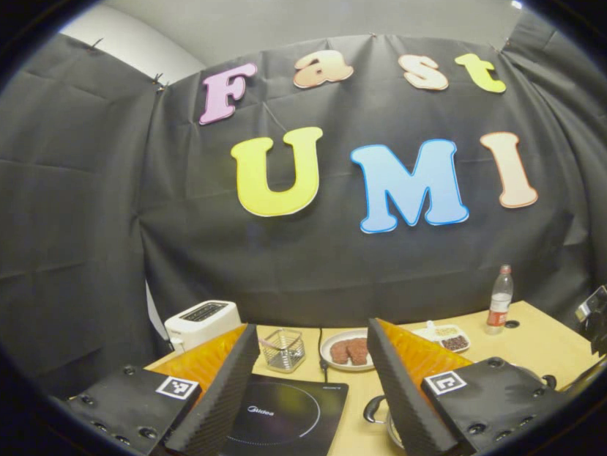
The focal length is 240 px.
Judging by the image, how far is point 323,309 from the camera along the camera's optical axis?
31.44 inches

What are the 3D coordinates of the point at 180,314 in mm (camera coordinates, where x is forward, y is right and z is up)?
(580, -363, -293)

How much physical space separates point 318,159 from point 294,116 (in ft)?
0.80

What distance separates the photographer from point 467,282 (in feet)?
2.19

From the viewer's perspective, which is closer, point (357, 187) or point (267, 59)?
point (357, 187)

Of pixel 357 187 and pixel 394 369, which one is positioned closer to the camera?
pixel 394 369

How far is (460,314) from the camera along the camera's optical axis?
666 mm

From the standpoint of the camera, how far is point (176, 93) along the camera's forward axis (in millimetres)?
998

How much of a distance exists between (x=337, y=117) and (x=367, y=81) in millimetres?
249

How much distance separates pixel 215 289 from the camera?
0.90 meters

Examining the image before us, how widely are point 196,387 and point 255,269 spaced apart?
80.7 centimetres

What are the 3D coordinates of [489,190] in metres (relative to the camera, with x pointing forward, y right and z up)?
(0.647, 0.682, 0.152)

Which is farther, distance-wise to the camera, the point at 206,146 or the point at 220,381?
the point at 206,146

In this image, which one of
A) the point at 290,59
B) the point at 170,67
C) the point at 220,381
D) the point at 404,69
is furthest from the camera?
the point at 170,67

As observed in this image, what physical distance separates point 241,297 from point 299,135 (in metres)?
0.75

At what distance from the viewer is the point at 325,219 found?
799 millimetres

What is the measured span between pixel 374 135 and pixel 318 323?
0.81 m

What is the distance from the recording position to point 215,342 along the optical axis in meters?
0.12

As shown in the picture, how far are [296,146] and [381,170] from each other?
0.33 metres

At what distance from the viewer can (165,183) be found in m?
0.94

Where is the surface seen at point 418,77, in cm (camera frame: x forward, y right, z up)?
(70.4, 48.8, 72.1)

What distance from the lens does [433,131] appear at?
704mm

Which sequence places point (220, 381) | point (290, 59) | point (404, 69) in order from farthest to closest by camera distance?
1. point (290, 59)
2. point (404, 69)
3. point (220, 381)
